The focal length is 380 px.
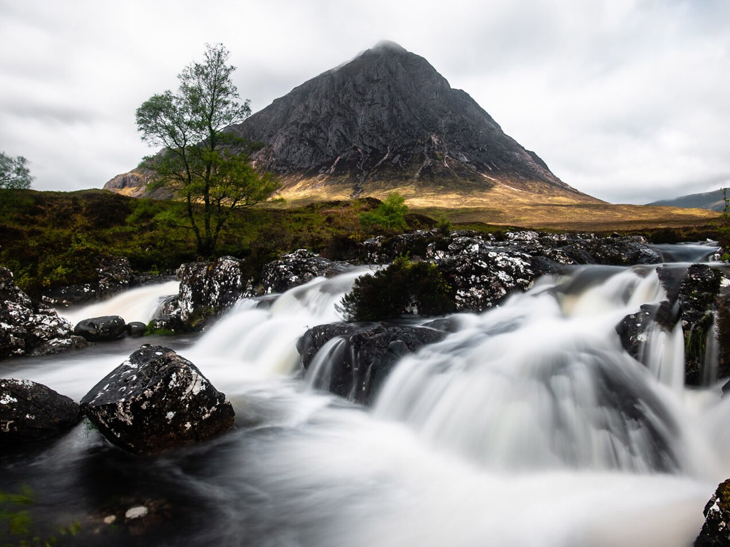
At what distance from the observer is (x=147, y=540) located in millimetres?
4307

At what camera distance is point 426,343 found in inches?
348

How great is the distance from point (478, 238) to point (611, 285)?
9.87m

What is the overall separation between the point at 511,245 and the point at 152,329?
1577 centimetres

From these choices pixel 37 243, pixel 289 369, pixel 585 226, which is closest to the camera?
pixel 289 369

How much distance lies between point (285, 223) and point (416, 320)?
27664 millimetres

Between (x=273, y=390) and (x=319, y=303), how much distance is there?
14.3 ft

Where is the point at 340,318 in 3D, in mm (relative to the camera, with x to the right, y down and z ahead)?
(-767, 1390, 11818)

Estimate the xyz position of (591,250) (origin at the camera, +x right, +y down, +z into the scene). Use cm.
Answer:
(927, -94, 1586)

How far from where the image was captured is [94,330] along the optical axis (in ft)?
44.6

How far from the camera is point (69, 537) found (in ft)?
13.7

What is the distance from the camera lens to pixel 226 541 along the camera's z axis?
454cm

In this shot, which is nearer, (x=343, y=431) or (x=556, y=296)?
(x=343, y=431)

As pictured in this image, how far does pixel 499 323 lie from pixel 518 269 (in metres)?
2.79

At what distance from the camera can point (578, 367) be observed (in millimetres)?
6844

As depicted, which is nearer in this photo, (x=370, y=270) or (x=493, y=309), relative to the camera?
(x=493, y=309)

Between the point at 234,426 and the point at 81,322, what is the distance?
1037cm

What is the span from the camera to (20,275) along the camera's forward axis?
18.0 meters

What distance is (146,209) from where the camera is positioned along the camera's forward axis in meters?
23.2

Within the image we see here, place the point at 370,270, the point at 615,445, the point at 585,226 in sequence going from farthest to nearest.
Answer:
the point at 585,226 > the point at 370,270 > the point at 615,445

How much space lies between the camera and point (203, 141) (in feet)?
71.5

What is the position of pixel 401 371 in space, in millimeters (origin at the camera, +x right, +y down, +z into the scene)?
(776, 2092, 8160)

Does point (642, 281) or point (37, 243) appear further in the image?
point (37, 243)
